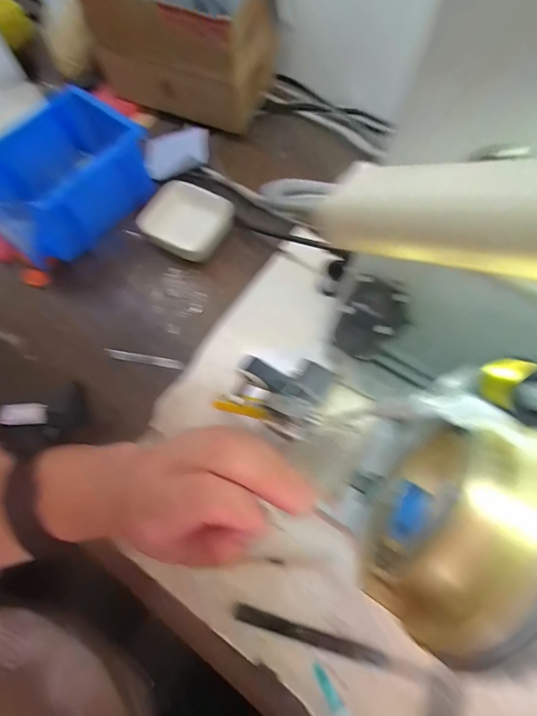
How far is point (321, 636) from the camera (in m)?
0.266
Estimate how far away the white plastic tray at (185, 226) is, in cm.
39.4
